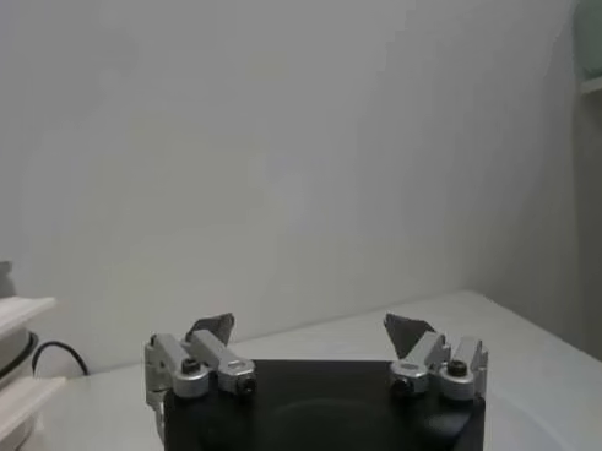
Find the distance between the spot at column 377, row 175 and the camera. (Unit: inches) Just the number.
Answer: 24.0
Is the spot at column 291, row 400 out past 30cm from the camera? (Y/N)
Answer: N
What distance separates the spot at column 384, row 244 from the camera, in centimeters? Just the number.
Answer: 62.6
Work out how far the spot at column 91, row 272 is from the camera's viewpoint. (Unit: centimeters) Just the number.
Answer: 60.6
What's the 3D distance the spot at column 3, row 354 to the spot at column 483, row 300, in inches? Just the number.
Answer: 22.7
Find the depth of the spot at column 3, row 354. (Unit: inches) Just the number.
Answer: 10.6
